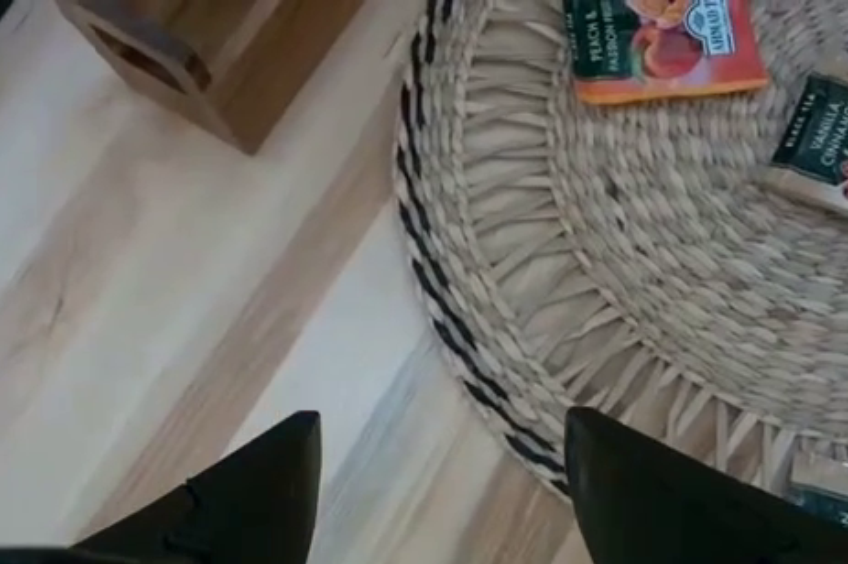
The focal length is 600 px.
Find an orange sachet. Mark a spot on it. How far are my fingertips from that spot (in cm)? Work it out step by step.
Where the fingertips would meet: at (446, 440), depth ≈ 11.0 cm
Orange sachet: at (658, 48), depth ≈ 24.3 cm
Ahead = object depth − fingertip depth = 24.3 − 11.0 = 13.3 cm
Right of the fingertips ≈ 10.0 cm
Down from the fingertips ≈ -13.8 cm
Total distance = √(ahead² + right² + down²) = √(13.3² + 10.0² + (-13.8)²) = 21.6 cm
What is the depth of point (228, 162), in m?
0.267
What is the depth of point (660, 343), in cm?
22.8
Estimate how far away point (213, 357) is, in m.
0.249
